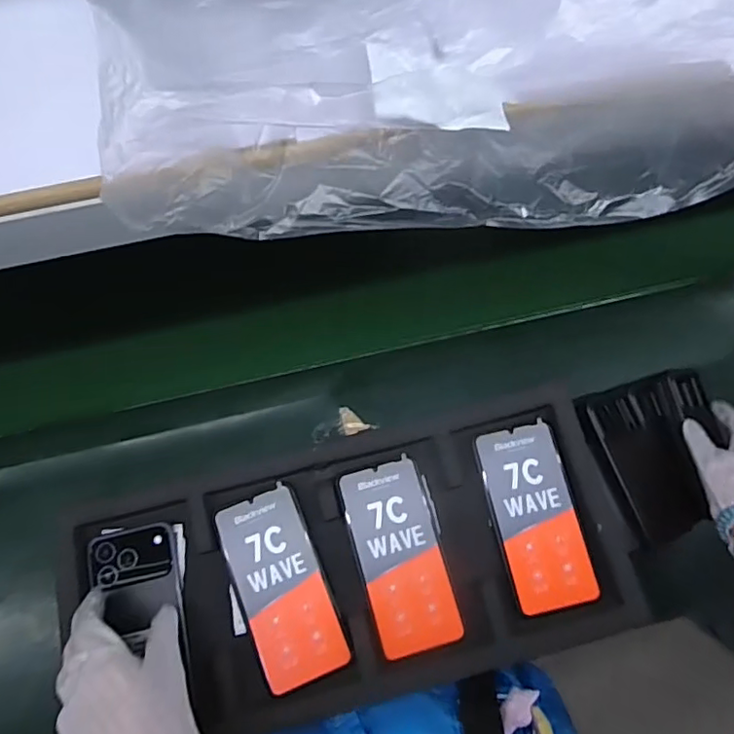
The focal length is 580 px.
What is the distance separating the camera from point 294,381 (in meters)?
0.781

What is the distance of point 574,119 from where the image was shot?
37.7cm

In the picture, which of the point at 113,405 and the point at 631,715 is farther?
the point at 631,715

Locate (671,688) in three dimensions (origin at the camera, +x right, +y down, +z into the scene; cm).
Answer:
(70.2, 74.3, 133.7)

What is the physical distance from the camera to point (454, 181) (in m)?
0.344

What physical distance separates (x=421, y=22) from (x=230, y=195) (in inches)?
6.33

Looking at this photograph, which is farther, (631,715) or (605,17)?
(631,715)

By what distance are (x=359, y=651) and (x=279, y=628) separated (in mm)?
70

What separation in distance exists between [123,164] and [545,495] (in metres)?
0.432

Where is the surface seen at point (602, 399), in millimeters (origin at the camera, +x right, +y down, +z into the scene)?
(271, 38, 667)

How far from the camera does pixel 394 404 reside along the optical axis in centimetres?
74.9

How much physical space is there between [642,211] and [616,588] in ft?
1.083

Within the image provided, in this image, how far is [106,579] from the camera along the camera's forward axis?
49.9 centimetres

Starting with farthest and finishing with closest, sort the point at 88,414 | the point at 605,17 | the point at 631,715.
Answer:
the point at 631,715, the point at 88,414, the point at 605,17

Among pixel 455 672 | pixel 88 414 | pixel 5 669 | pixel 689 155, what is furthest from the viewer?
pixel 88 414

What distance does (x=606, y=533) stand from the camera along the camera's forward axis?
514 mm

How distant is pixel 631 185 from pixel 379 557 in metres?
0.356

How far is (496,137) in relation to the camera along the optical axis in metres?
0.364

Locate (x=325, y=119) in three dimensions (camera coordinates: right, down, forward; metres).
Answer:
(-0.023, -0.136, 0.317)

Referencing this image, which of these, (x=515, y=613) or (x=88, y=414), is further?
(x=88, y=414)

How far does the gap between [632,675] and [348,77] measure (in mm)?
1524

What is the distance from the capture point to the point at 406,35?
35.9cm

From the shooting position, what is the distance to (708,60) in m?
0.294
